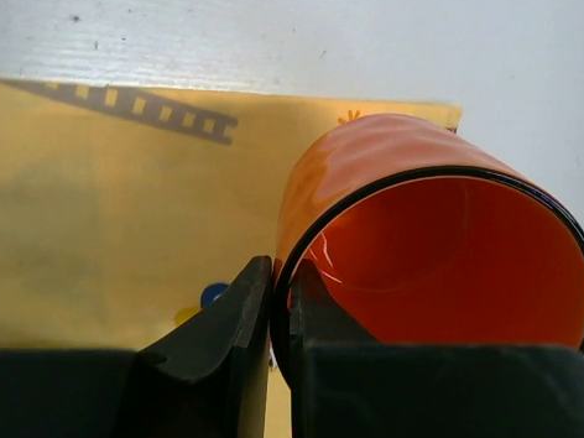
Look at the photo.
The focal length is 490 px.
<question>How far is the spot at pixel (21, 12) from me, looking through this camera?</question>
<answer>16 cm</answer>
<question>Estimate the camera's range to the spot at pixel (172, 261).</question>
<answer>21 cm</answer>
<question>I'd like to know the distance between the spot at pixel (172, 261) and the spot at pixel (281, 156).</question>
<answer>7 cm</answer>
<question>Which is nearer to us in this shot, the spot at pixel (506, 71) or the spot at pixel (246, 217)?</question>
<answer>the spot at pixel (246, 217)</answer>
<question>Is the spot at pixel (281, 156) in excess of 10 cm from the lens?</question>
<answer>yes</answer>
